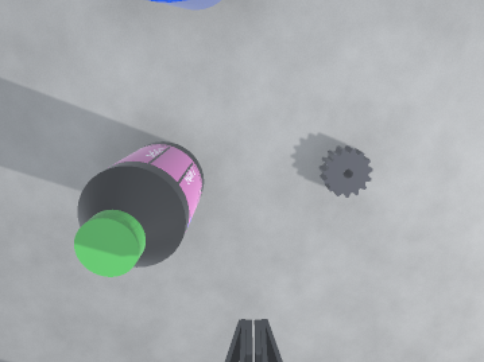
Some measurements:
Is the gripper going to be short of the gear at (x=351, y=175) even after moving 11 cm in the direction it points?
Yes
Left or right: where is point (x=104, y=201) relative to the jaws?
Left
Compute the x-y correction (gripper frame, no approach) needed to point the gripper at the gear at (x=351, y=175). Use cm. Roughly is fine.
Right by 7 cm, up by 3 cm
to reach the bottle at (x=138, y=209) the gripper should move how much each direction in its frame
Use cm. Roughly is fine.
Left by 6 cm, up by 3 cm, forward by 6 cm
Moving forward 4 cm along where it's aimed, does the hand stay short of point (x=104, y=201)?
Yes
